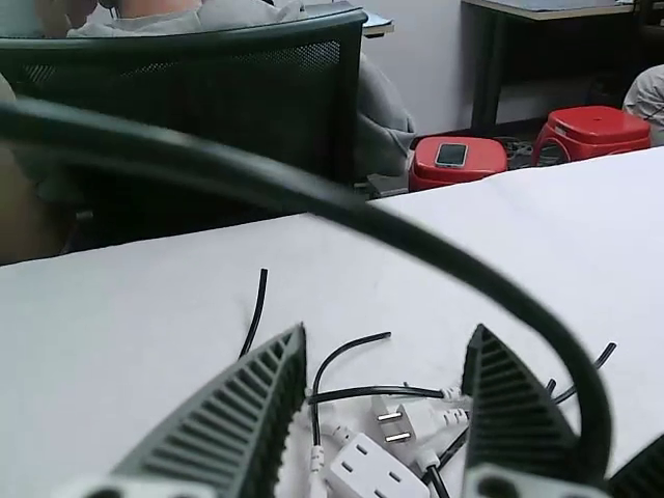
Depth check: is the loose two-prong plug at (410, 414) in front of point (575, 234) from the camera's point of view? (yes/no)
Yes
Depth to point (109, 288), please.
It's about 16.6 in away.
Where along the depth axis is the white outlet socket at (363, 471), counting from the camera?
Close to 9.5 in.
